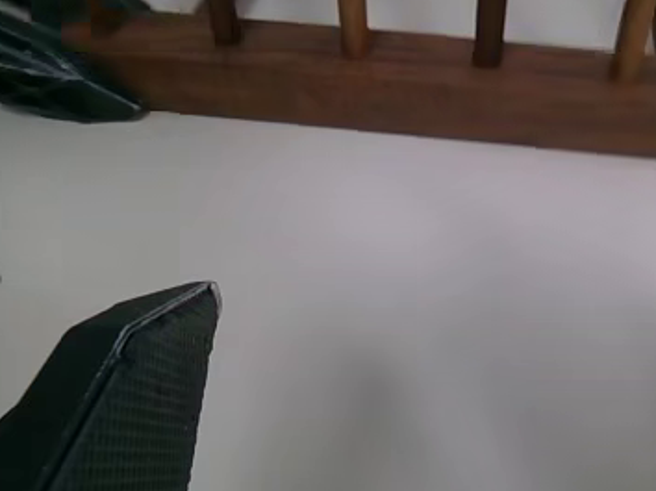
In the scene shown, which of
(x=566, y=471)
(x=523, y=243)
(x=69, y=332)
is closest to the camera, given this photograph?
(x=69, y=332)

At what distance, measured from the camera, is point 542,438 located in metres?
0.138

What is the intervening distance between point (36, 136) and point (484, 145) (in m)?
0.129

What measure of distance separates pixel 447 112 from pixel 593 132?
0.039m

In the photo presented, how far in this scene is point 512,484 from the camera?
134 mm

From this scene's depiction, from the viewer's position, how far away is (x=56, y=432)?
6.5 cm

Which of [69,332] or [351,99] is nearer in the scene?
[69,332]

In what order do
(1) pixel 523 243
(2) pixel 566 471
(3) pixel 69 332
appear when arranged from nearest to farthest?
(3) pixel 69 332
(2) pixel 566 471
(1) pixel 523 243

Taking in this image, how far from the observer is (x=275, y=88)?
0.670 feet

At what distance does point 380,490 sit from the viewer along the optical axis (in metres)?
0.137

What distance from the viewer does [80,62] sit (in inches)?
8.39

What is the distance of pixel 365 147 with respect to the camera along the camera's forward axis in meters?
0.203

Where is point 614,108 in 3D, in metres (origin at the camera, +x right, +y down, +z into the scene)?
(0.072, -0.035, 0.178)

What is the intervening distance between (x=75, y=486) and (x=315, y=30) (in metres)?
0.164

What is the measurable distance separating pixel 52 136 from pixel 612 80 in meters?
0.157

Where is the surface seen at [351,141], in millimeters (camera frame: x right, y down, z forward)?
(7, -29, 205)

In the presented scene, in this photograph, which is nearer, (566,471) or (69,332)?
(69,332)

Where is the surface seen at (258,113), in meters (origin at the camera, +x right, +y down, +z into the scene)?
(-0.019, -0.037, 0.212)

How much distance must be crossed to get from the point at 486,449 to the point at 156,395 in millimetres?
80

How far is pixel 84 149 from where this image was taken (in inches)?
8.44

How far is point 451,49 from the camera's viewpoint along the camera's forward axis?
0.194m

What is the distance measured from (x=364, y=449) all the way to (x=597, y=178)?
0.095 metres

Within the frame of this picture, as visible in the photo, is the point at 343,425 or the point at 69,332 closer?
the point at 69,332
